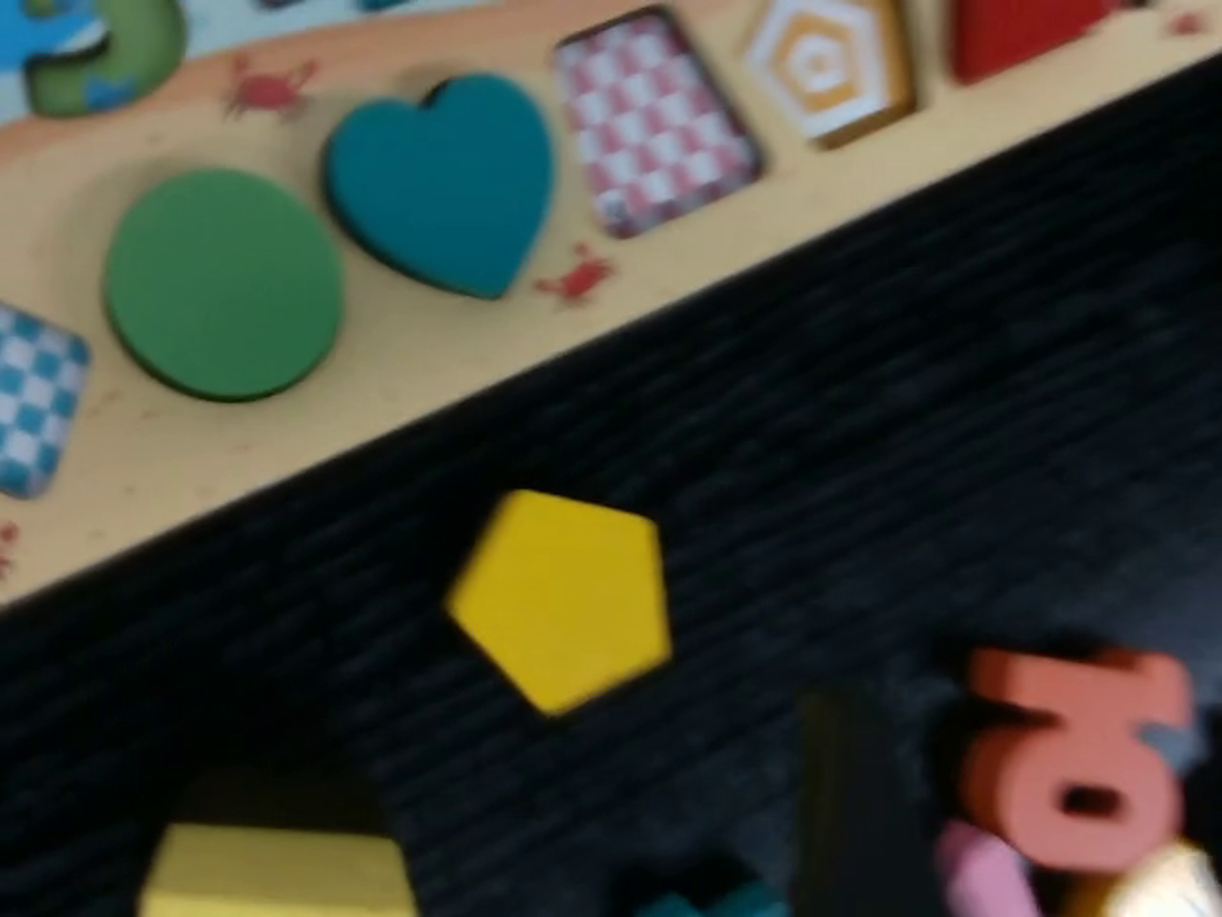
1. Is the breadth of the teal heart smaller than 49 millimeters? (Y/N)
Y.
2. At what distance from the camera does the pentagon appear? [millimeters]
185 millimeters.
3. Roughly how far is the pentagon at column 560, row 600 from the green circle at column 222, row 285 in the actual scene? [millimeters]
70 millimeters.
